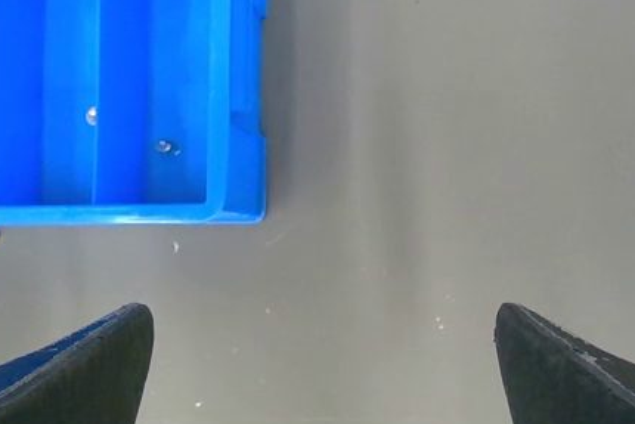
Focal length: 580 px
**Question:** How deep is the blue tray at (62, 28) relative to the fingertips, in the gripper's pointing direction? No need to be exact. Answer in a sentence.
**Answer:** Only counting the approach direction, the blue tray at (62, 28) is forward of the fingertip plane by 30 centimeters.

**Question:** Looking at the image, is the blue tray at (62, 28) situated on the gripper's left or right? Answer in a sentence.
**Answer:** The blue tray at (62, 28) is positioned to the gripper's left.

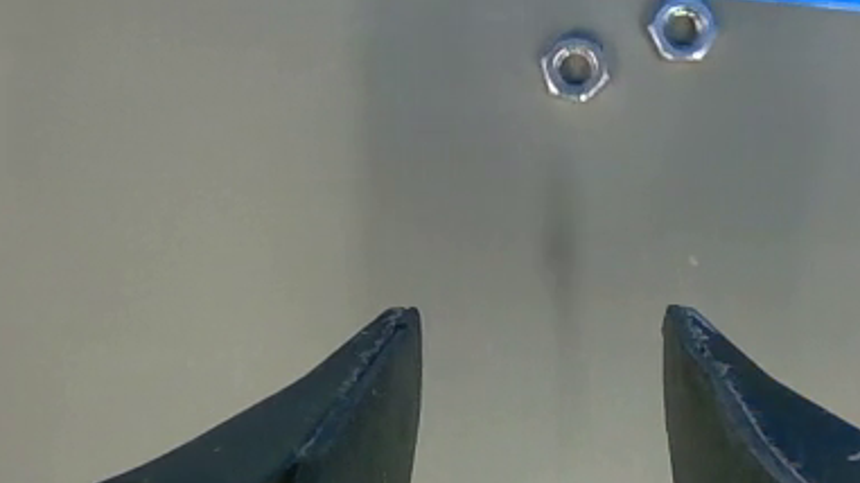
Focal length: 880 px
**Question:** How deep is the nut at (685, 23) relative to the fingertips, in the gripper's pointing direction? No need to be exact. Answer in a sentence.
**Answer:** Only counting the approach direction, the nut at (685, 23) is forward of the fingertip plane by 7 centimeters.

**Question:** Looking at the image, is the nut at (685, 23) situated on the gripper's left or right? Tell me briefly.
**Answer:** The nut at (685, 23) is positioned to the gripper's right.

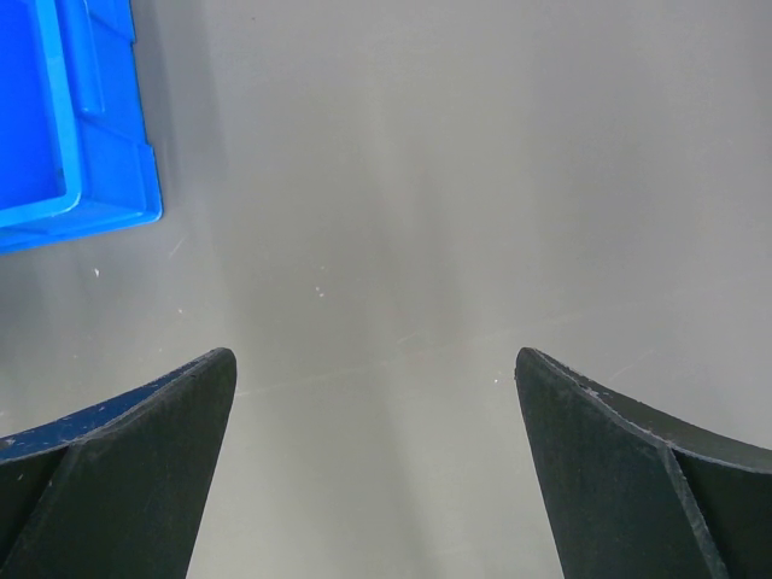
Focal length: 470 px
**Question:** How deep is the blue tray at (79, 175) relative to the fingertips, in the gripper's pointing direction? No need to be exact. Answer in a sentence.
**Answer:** Only counting the approach direction, the blue tray at (79, 175) is forward of the fingertip plane by 15 centimeters.

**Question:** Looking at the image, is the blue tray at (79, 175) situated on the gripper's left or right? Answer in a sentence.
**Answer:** The blue tray at (79, 175) is positioned to the gripper's left.

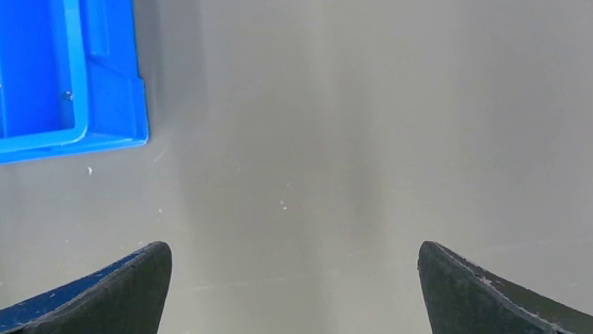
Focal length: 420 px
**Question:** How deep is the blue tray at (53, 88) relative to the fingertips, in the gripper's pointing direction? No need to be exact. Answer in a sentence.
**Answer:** Only counting the approach direction, the blue tray at (53, 88) is forward of the fingertip plane by 23 centimeters.

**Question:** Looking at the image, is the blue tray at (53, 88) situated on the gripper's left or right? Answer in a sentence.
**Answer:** The blue tray at (53, 88) is positioned to the gripper's left.

